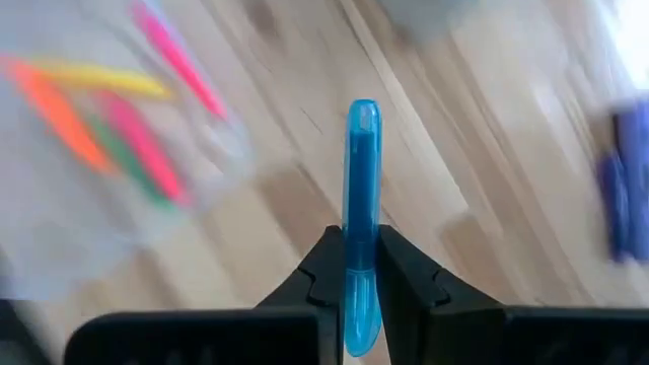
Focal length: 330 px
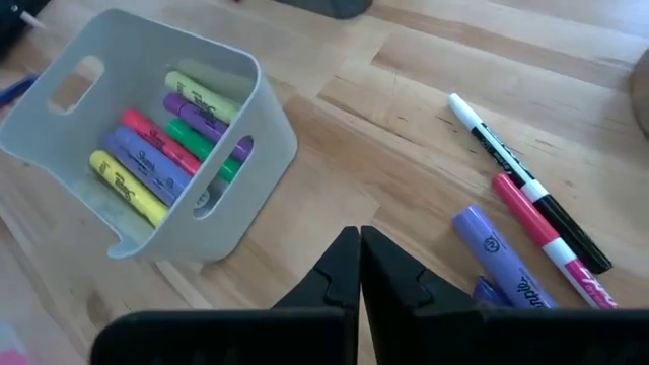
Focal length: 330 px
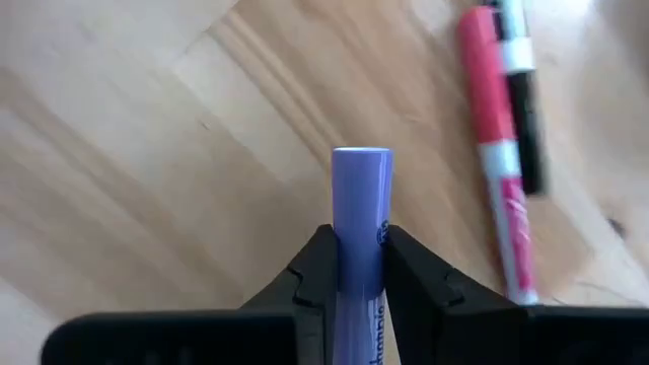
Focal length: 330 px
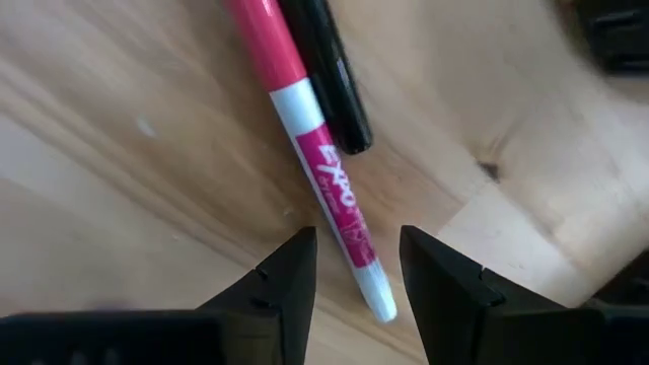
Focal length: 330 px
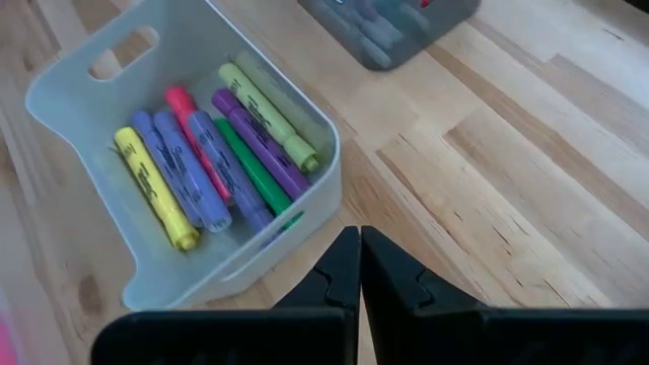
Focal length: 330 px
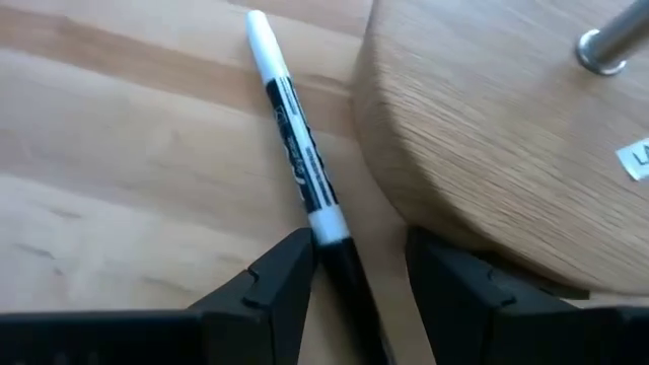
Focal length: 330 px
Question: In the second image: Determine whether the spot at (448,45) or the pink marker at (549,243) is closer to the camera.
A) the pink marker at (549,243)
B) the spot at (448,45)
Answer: A)

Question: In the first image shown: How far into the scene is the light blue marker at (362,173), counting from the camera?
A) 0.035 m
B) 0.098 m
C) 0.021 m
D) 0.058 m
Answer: B)

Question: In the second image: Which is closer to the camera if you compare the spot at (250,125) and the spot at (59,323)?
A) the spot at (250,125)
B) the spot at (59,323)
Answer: A)

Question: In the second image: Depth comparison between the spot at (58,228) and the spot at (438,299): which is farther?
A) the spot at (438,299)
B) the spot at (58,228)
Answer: B)

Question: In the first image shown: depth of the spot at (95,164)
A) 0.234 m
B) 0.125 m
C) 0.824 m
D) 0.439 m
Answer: A)

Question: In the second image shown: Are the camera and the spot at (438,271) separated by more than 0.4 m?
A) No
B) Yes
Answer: A)

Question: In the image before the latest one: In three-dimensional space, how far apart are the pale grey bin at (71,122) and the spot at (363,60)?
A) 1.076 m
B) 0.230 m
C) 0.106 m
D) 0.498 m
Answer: B)

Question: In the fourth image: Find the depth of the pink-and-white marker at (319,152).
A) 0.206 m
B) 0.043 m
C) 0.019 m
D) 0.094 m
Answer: D)

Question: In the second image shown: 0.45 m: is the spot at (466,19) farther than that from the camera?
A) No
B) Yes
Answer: A)

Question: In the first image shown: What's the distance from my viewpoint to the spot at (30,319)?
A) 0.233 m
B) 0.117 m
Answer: A)

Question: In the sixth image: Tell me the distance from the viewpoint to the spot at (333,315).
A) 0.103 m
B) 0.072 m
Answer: A)

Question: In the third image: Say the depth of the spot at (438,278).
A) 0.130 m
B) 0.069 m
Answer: B)

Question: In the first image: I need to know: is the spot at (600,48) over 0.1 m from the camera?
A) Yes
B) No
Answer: A)

